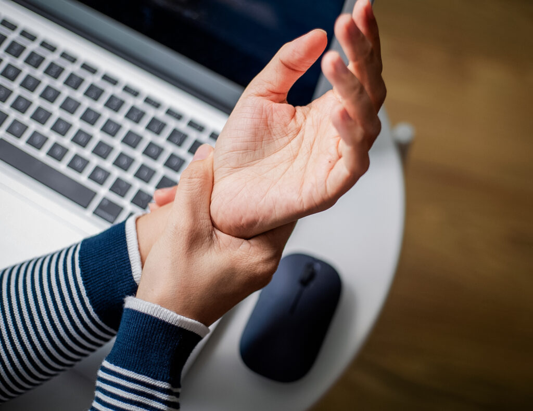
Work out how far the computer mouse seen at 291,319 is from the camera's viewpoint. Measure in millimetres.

It's 523 mm away.

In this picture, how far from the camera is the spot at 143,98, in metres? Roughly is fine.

0.56 m or so.

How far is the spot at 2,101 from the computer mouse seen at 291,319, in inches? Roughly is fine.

Straight line: 11 in.

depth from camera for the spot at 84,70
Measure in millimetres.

Somewhere near 569 mm.

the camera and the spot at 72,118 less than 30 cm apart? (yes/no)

no

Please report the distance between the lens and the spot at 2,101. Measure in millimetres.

553 mm or so.

